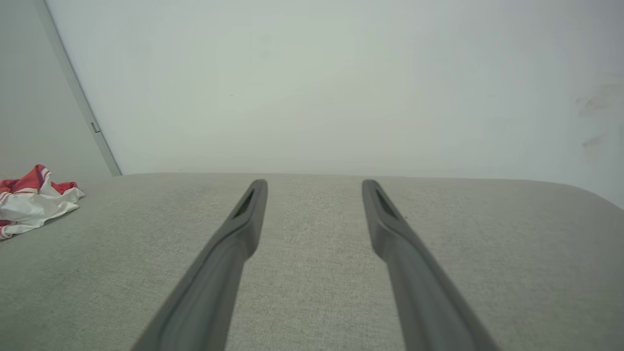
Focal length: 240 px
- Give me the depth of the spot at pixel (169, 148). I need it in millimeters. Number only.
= 794
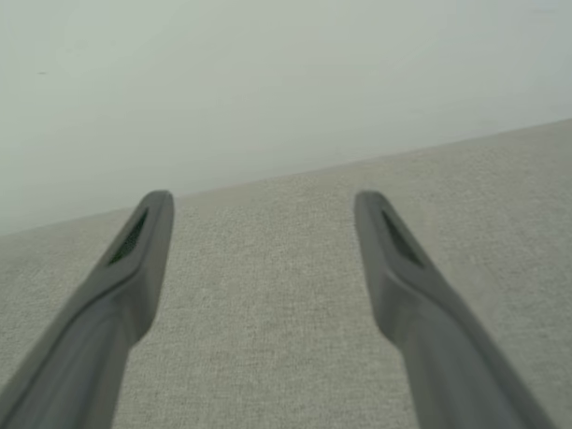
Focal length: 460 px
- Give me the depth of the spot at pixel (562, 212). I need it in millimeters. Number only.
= 329
